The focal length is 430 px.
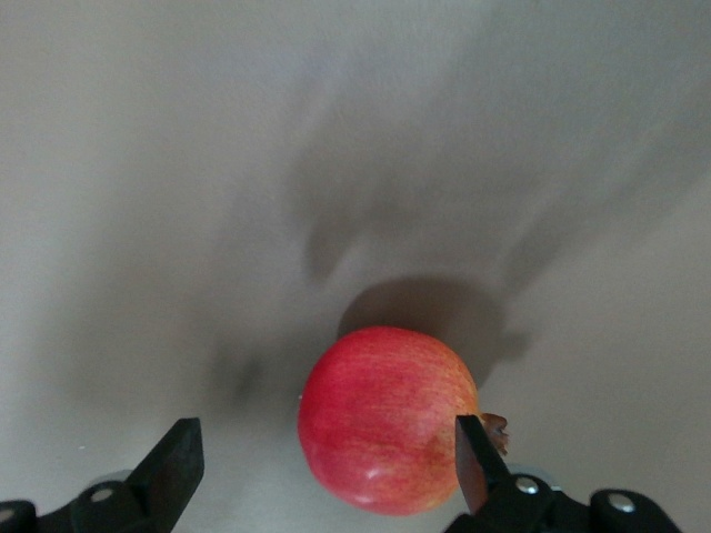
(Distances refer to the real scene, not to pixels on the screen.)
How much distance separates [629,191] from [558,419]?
0.12 meters

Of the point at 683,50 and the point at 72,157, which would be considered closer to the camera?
the point at 683,50

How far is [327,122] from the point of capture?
0.18 m

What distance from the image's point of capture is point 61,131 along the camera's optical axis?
18.9 centimetres

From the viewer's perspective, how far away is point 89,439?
0.27 metres

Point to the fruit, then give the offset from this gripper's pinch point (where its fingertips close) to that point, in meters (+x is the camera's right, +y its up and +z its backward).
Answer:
(387,418), offset (0.022, 0.004, 0.005)

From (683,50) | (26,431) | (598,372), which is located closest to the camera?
(683,50)

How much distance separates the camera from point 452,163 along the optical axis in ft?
0.58

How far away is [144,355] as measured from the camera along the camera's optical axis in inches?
9.28

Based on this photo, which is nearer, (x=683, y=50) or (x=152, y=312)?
(x=683, y=50)

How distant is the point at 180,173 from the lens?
191 mm

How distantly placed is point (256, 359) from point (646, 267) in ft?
0.62

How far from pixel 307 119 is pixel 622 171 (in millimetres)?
129

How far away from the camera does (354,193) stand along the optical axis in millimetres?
186

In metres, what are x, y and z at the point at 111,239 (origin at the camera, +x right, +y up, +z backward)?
(-0.120, 0.014, -0.208)

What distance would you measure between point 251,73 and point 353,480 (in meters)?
0.16

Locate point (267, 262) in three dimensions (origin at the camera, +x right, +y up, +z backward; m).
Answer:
(-0.043, 0.003, -0.204)

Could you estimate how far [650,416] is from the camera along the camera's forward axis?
216 millimetres
